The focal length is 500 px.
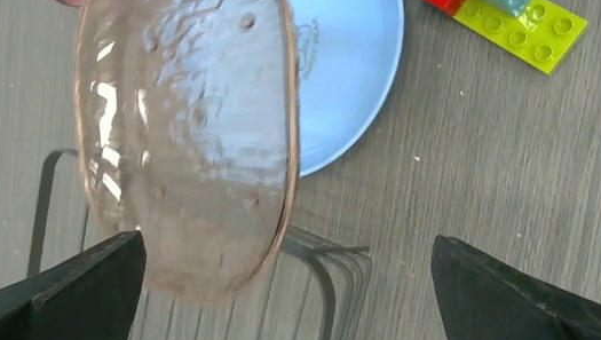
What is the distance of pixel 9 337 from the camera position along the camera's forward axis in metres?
0.077

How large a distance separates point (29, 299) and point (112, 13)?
0.531ft

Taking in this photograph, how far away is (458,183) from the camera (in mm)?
311

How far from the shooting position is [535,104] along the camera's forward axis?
28.9 centimetres

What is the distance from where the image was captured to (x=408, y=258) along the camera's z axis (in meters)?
0.329

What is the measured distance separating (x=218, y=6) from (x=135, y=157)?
75 millimetres

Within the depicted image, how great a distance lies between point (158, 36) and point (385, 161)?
184mm

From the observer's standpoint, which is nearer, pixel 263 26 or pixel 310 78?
pixel 263 26

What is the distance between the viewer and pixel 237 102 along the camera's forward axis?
7.06 inches

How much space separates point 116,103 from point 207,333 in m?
0.266

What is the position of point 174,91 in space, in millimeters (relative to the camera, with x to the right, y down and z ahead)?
(-51, -32, 200)

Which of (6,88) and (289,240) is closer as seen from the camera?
(289,240)

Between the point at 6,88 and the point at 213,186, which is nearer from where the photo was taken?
the point at 213,186

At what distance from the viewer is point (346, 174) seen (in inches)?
13.89

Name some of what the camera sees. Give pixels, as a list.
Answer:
- clear pink-tinted glass dish (188, 112)

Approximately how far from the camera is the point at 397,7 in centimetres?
30.4

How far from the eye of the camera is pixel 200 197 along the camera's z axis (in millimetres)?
192

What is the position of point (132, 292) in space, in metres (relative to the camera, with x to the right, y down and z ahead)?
(-0.046, 0.034, 0.135)
